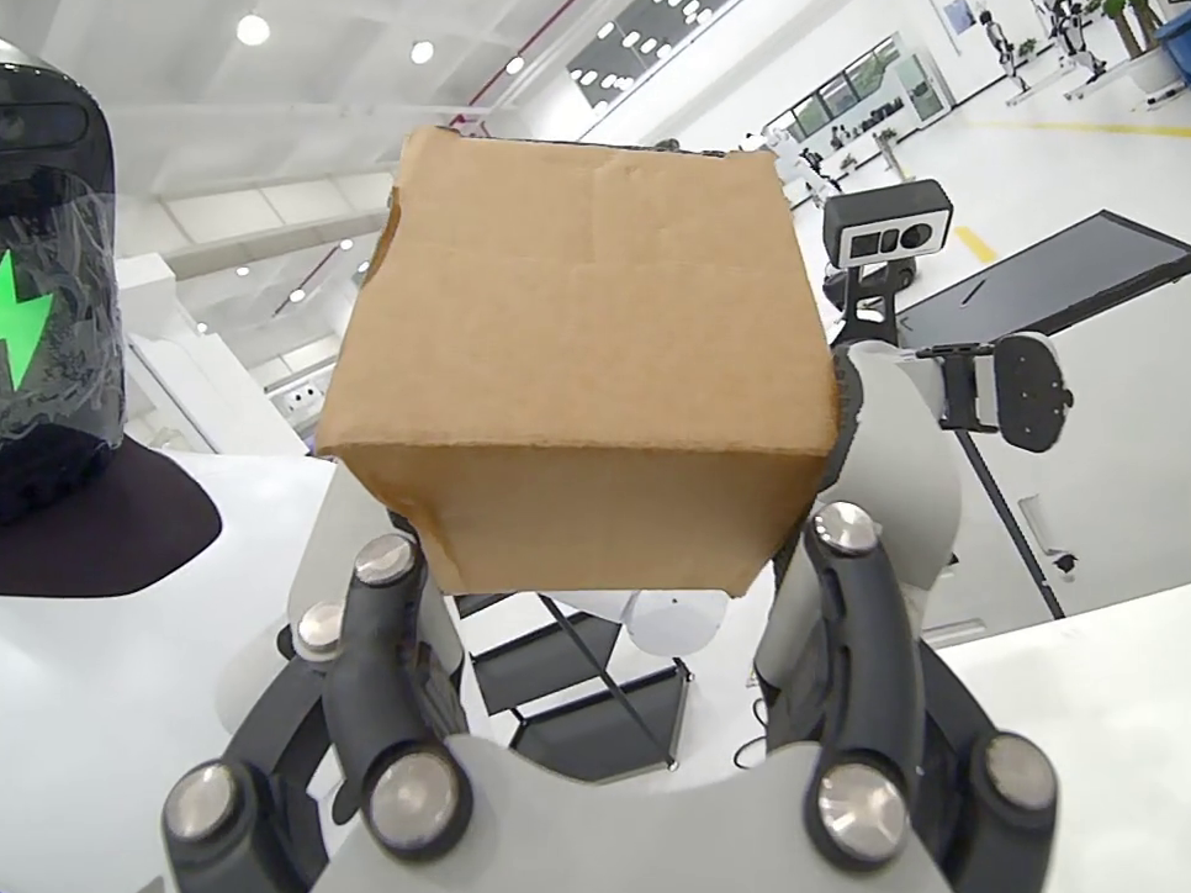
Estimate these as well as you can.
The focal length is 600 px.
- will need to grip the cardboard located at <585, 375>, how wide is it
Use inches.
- Close to 3.1 inches.
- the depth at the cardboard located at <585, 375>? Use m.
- Looks like 0.095 meters.
